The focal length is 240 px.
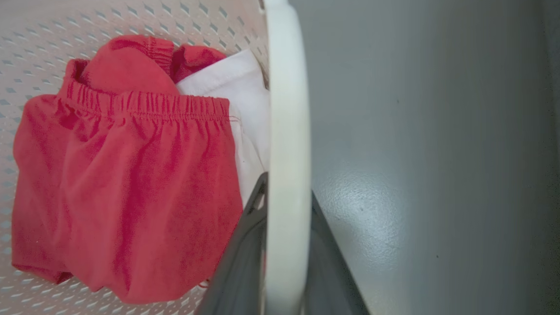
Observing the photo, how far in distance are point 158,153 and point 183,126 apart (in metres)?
0.026

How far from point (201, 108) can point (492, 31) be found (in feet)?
0.737

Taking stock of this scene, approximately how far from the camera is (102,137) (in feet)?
0.551

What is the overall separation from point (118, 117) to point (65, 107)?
51mm

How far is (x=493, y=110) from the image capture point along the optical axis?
0.561ft

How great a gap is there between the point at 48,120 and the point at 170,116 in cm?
10.0

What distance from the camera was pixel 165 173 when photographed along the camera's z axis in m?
0.167

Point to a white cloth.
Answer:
(248,107)

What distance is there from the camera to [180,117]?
0.556 feet

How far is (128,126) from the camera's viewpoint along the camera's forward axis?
0.160m

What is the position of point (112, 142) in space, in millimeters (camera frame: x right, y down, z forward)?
(-115, -10, 159)

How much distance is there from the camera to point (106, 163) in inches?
6.18

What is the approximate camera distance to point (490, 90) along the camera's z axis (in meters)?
0.172

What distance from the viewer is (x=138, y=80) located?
16.8 centimetres

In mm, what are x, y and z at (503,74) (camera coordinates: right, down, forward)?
(163, -61, 171)
